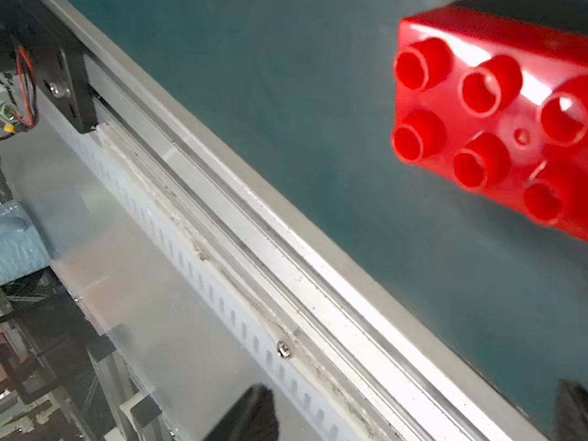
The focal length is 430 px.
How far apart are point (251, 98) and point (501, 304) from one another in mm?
118

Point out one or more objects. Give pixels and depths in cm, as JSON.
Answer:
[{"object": "loose red brick", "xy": [570, 141], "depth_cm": 6.4}]

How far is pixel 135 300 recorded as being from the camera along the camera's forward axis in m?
0.466

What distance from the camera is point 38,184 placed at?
1.886 ft

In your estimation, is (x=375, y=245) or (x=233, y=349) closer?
(x=375, y=245)

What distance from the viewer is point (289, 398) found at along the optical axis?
0.268 m

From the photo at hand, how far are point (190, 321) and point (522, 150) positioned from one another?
12.53 inches

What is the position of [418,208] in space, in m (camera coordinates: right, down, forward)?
(0.040, -0.003, 0.133)

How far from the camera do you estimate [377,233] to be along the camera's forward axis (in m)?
0.152

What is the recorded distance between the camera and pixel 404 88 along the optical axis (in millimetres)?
86

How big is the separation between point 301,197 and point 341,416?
0.360 feet

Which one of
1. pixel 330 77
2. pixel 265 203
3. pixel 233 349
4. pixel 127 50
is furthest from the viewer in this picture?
pixel 233 349

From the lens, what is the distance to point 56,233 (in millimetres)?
616

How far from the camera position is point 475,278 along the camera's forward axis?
0.126 metres

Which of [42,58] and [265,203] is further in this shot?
[42,58]

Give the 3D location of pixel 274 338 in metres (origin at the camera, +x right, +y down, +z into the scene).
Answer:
(-0.007, 0.057, 0.244)

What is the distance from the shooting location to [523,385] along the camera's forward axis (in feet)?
0.422

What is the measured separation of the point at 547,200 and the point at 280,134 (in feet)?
0.378
